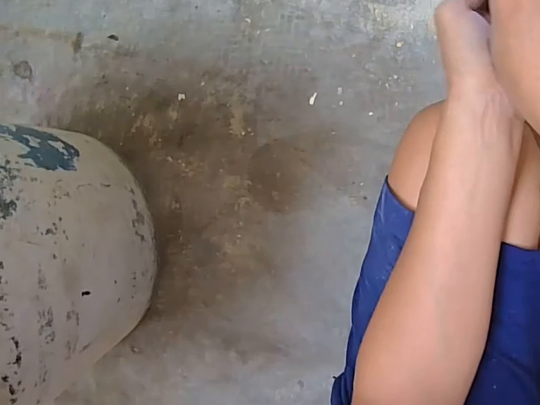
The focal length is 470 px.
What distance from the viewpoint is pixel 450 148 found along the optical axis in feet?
0.995

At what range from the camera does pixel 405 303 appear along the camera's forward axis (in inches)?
12.44

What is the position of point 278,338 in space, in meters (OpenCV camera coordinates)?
(0.005, 0.150, 0.511)

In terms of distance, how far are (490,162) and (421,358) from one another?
0.146 m

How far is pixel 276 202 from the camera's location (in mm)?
492

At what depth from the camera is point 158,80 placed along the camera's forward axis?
20.53 inches

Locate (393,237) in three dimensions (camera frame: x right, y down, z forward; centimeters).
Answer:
(9.7, 2.8, 36.0)

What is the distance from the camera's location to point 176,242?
0.525m

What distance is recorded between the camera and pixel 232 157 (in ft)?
1.650

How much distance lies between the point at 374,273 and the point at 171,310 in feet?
0.880

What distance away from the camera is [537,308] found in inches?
13.31

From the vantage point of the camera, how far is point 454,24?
0.293 meters

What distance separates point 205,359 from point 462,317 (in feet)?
1.104

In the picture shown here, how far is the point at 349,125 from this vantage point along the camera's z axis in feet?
1.545

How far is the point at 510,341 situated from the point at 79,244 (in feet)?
1.205

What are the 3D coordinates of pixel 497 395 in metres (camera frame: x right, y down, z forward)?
(0.187, 0.171, 0.346)
